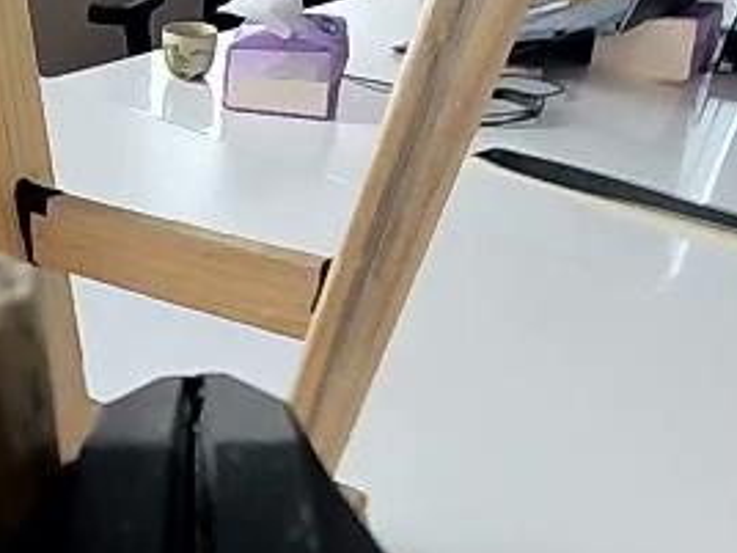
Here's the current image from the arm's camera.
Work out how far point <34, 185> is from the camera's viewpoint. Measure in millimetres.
I'd say 247 millimetres.

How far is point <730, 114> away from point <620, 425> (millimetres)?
Roughly 526 millimetres in a straight line.

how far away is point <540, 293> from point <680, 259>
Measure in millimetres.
It's about 113 millimetres.

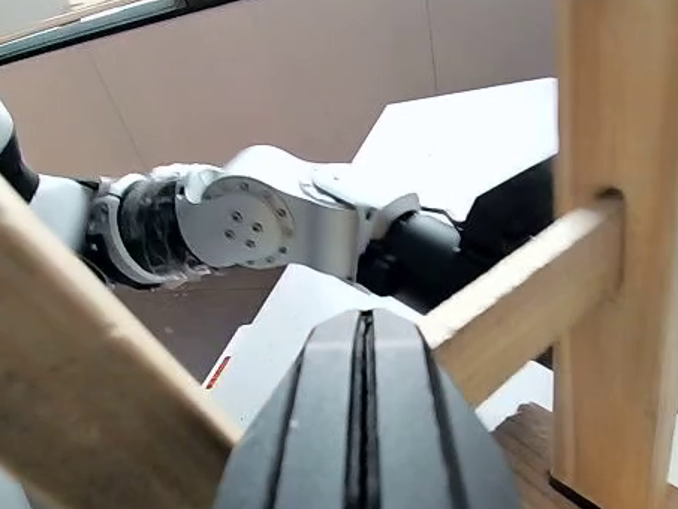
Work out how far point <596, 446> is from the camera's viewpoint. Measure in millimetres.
I'd say 152 millimetres.

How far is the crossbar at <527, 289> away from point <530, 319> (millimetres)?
Roughly 10 millimetres in a straight line.

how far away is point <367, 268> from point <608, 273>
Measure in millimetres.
It's about 138 millimetres.

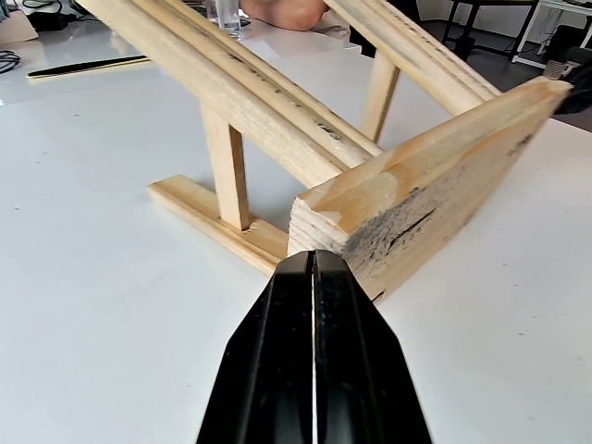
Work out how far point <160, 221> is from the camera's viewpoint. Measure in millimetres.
I'd say 254 millimetres.

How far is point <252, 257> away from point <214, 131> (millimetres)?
Roughly 95 millimetres in a straight line.

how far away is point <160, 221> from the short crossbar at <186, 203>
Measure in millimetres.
It's about 29 millimetres.

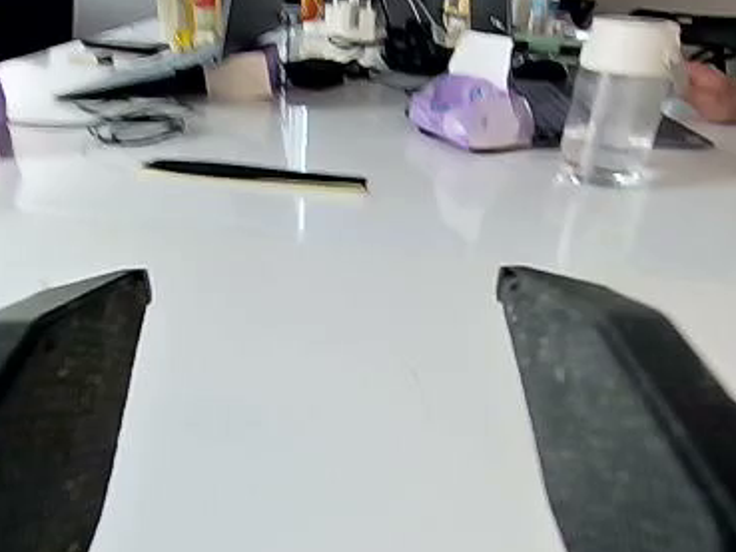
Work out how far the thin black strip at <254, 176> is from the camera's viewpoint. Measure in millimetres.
I'd say 569 millimetres.

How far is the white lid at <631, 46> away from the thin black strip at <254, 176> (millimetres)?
Roughly 363 millimetres in a straight line.

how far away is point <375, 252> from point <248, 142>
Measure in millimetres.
It's about 286 millimetres.

